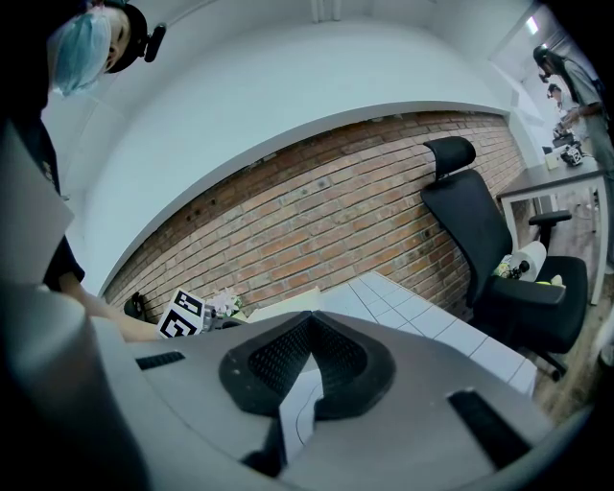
Depth of the surface at x=184, y=246 from the viewer?
a. 69.5 cm
b. 146.7 cm
Answer:
a. 69.5 cm
Which of these is closer to the viewer: the surface at x=411, y=261 or the surface at x=191, y=321?
a. the surface at x=411, y=261
b. the surface at x=191, y=321
Answer:
b. the surface at x=191, y=321
Estimate the camera's range to the surface at x=190, y=222.
a. 141.7 cm
b. 68.9 cm
Answer:
b. 68.9 cm
How far does the camera sit from the surface at x=309, y=201?
a. 117.1 cm
b. 19.2 cm
c. 35.1 cm
d. 64.1 cm
Answer:
d. 64.1 cm
How much distance lies between the surface at x=215, y=184 and the surface at x=435, y=304, point to point?
a. 135.4 cm
b. 70.2 cm
c. 261.0 cm
d. 503.4 cm
Answer:
a. 135.4 cm
